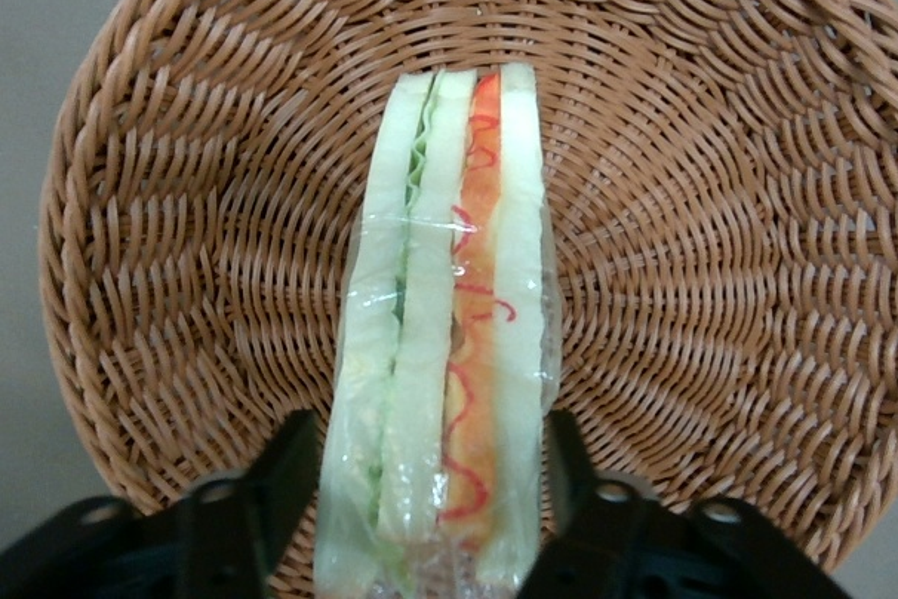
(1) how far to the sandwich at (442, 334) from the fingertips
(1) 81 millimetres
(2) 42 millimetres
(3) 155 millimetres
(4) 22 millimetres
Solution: (2)
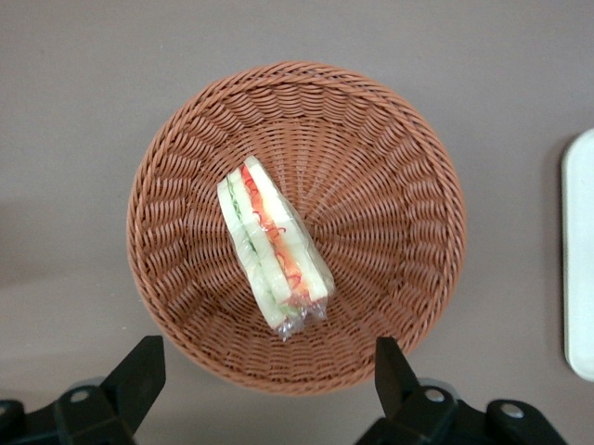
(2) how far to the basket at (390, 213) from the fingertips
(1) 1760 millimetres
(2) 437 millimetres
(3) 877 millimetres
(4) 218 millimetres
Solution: (4)
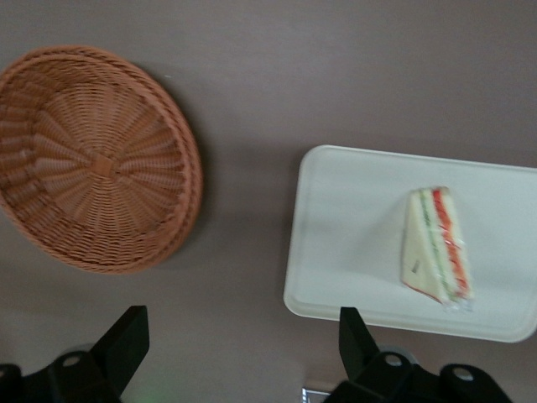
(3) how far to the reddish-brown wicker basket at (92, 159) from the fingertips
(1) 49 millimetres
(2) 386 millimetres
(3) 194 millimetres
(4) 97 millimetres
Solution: (2)
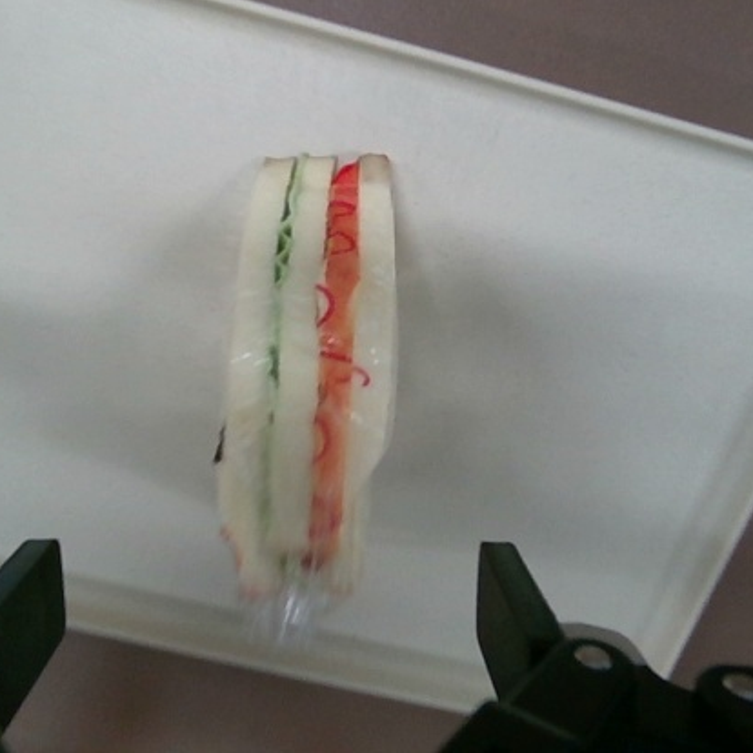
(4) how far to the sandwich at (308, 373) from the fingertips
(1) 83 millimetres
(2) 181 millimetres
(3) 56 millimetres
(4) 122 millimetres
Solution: (3)
